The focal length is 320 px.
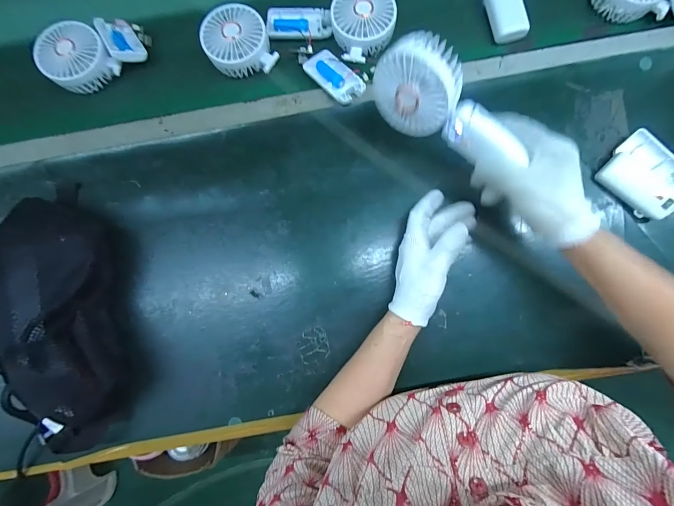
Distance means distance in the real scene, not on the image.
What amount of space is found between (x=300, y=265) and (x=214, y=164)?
0.590 feet

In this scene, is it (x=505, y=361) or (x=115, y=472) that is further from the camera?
(x=115, y=472)

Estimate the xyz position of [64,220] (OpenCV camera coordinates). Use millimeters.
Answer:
(-335, -41, 406)

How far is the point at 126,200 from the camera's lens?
0.437 m

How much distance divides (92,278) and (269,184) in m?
0.236

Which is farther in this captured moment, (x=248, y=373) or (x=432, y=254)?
(x=248, y=373)

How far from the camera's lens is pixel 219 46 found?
429 millimetres

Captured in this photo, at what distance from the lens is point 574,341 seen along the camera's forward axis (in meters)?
0.401

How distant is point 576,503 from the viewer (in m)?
0.211

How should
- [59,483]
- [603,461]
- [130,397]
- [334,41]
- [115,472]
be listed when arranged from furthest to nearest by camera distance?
[115,472], [59,483], [334,41], [130,397], [603,461]

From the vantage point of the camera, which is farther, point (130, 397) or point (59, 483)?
point (59, 483)

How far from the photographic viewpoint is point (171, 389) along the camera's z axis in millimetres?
422

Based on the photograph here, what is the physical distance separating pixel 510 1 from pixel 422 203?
0.323 meters

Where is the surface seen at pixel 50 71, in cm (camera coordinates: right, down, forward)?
(-37.6, -23.9, 43.1)

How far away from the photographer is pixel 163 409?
42.1cm

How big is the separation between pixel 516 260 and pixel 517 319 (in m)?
0.075

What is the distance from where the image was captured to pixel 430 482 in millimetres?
241

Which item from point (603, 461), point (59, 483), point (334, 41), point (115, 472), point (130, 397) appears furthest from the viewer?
point (115, 472)

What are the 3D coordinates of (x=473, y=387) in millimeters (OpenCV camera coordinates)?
(142, 138, 332)

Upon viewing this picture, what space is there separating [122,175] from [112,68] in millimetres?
152

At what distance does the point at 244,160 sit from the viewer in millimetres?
441

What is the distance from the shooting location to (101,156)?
0.446m

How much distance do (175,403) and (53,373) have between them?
135 mm
